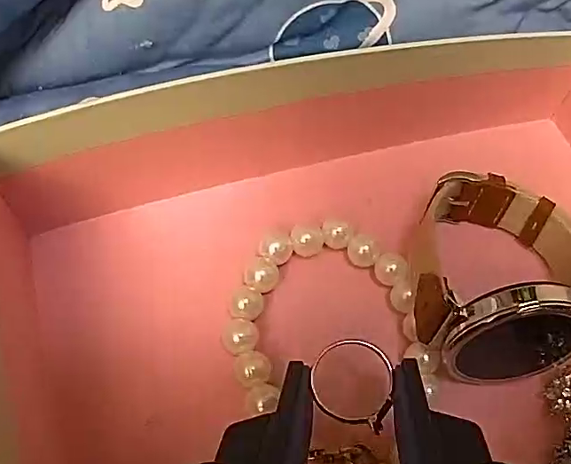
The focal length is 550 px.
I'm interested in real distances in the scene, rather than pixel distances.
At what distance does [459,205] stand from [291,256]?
0.179 feet

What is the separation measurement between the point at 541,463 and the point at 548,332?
0.140 ft

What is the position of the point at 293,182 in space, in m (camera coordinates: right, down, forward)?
(0.003, -0.015, 0.170)

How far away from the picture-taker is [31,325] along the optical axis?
0.441 ft

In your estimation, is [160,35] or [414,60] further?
[160,35]

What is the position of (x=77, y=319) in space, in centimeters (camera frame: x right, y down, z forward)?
(-5.9, 2.4, 14.4)

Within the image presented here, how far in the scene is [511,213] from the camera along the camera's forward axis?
16.1 cm

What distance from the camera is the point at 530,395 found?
0.142m

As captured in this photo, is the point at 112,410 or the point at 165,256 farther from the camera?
the point at 165,256

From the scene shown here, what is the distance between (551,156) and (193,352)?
144 millimetres

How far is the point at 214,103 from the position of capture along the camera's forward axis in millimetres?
134

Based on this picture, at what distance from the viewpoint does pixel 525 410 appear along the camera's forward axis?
0.140 meters

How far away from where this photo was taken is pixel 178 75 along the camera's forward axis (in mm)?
188

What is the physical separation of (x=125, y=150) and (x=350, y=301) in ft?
0.245

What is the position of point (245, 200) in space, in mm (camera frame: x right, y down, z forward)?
(-12, -9, 165)

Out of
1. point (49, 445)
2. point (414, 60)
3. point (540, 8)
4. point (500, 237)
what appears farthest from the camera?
point (540, 8)

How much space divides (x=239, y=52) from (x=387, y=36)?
0.055 m

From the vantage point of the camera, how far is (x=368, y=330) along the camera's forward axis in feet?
0.488

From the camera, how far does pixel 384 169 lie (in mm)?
174

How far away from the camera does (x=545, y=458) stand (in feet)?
0.435

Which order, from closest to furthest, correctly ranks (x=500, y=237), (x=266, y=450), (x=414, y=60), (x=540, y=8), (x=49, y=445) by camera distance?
(x=266, y=450)
(x=49, y=445)
(x=414, y=60)
(x=500, y=237)
(x=540, y=8)

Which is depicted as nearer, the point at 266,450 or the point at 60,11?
the point at 266,450

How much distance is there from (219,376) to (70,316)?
0.150 feet
